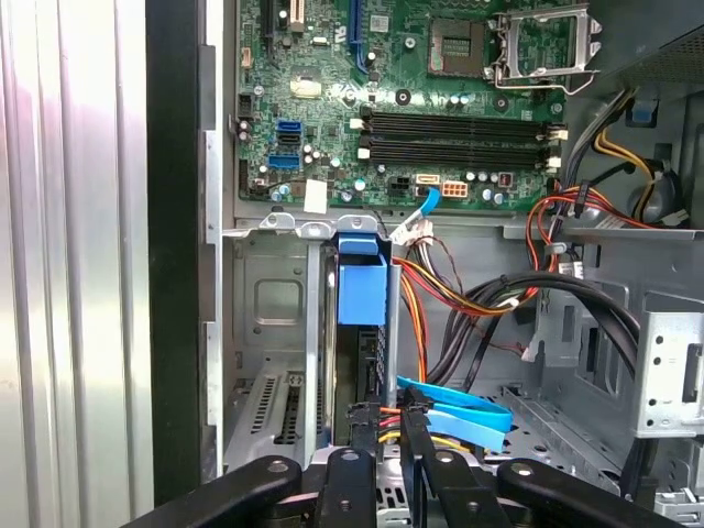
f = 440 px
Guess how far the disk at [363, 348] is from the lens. Approx. 7.9 inches.
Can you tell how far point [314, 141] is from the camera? Approx. 12.7 inches.
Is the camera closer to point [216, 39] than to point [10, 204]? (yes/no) Yes.
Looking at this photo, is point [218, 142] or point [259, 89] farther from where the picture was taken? Point [259, 89].
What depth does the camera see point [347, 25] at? Approx. 12.5 inches.
